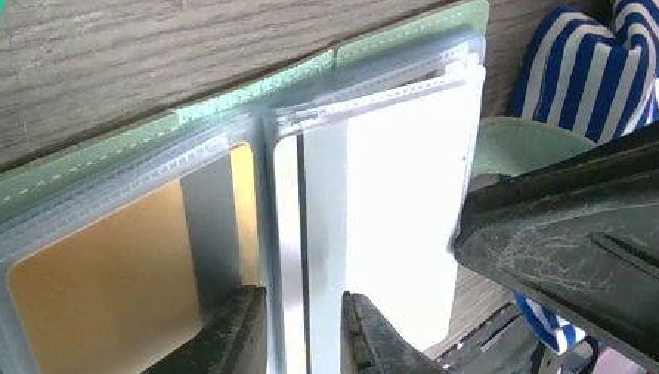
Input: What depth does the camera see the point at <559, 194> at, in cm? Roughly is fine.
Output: The point at <559, 194> lies at roughly 18 cm from the camera.
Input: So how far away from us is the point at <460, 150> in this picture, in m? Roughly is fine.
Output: The camera sees the point at <460, 150> at a depth of 0.19 m.
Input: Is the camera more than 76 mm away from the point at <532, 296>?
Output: Yes
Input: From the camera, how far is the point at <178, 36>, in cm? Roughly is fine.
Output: Measured from the camera, the point at <178, 36> is 12 cm away.
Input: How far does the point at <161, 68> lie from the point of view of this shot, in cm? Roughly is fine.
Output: The point at <161, 68> is at a depth of 12 cm.
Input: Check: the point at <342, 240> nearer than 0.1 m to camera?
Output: No
